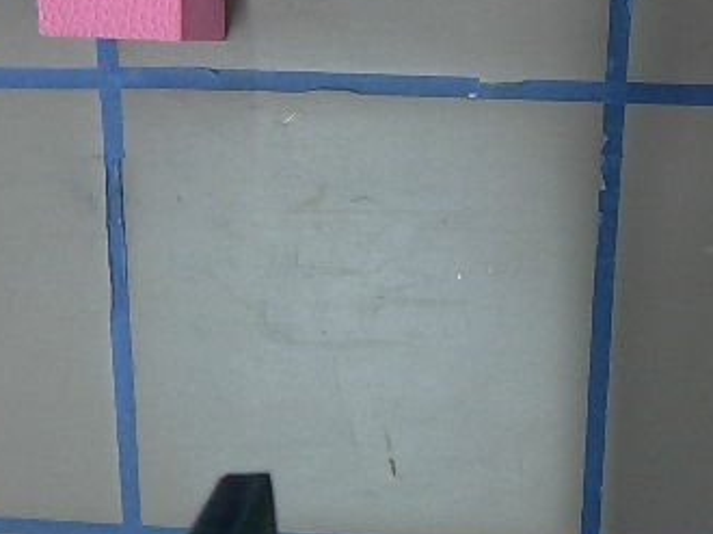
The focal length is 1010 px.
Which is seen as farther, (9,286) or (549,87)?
(9,286)

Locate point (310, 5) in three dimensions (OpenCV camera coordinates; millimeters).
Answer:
(-21, -121, 472)

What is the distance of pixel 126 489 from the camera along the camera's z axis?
55.3cm

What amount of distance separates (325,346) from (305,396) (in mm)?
29

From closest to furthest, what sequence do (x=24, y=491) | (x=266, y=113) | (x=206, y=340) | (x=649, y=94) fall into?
(x=649, y=94)
(x=266, y=113)
(x=206, y=340)
(x=24, y=491)

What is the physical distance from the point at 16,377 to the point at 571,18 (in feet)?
1.090

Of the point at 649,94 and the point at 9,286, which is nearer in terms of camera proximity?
the point at 649,94

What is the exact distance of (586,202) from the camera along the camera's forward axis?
471 mm

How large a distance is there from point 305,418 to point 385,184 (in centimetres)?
12.8

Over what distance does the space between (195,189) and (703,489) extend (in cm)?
29.3

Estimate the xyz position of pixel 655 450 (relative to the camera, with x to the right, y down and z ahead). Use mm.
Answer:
(150, 93, 495)

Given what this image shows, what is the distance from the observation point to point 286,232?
50.2 centimetres

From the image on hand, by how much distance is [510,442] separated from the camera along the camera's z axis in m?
0.508

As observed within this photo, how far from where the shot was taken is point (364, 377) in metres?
0.514

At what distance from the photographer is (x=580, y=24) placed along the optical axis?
451 mm

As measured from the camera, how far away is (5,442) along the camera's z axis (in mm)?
558

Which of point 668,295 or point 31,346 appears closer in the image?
point 668,295

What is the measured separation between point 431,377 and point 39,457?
210 mm

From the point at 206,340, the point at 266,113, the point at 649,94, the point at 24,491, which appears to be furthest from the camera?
the point at 24,491

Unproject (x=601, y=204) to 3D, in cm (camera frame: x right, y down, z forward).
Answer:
(11.6, -3.0, 47.0)

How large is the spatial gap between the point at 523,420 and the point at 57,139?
266mm

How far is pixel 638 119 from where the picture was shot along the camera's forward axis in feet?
1.498

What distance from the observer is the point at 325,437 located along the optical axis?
1.725ft
